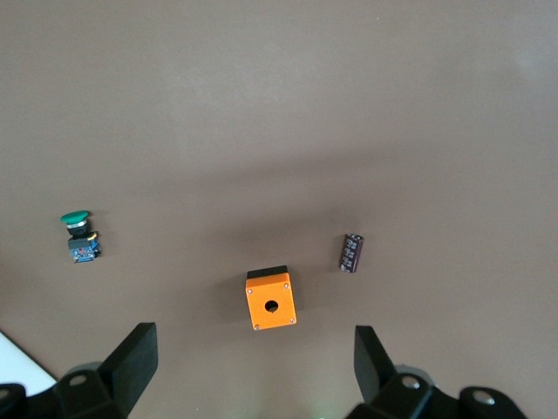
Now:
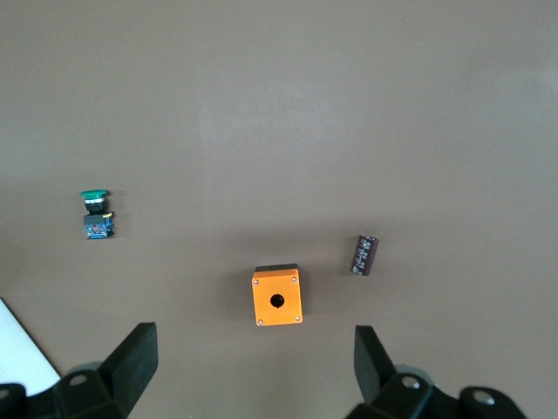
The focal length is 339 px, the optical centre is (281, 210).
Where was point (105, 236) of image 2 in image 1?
[93, 257]
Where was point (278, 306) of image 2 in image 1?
[273, 311]
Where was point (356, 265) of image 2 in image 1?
[343, 264]
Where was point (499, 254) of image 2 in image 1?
[476, 241]
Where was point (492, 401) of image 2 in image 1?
on the gripper
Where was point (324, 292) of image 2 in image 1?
[315, 290]
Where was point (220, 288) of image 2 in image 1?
[214, 295]
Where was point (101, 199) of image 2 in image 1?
[83, 222]
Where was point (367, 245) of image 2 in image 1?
[353, 245]
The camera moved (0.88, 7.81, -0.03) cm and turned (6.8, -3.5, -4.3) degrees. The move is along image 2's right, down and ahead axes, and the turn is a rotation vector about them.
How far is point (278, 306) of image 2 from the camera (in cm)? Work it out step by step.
In image 1: (273, 311)
Lens distortion: small
Without the rotation = (273, 311) rotated by (-6.8, 3.5, 4.3) degrees = (284, 356)
Parallax in y = 356 − 306 = 50 px
Pixels from centre = 356 − 210 = 146 px
Depth = (focal length × move down − pixels from centre × move ahead) ÷ parallax = (339 × 7.81 − 146 × (-0.03)) ÷ 50 = (2647.59 − (-4.38)) ÷ 50 = 2651.97 ÷ 50 = 53.0 cm
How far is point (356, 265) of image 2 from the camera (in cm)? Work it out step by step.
In image 1: (343, 264)
Lens distortion: small
Without the rotation = (343, 264) rotated by (-6.8, 3.5, 4.3) degrees = (361, 313)
Parallax in y = 313 − 265 = 48 px
Pixels from centre = 313 − 210 = 103 px
Depth = (focal length × move down − pixels from centre × move ahead) ÷ parallax = (339 × 7.81 − 103 × (-0.03)) ÷ 48 = (2647.59 − (-3.09)) ÷ 48 = 2650.68 ÷ 48 = 55.2 cm
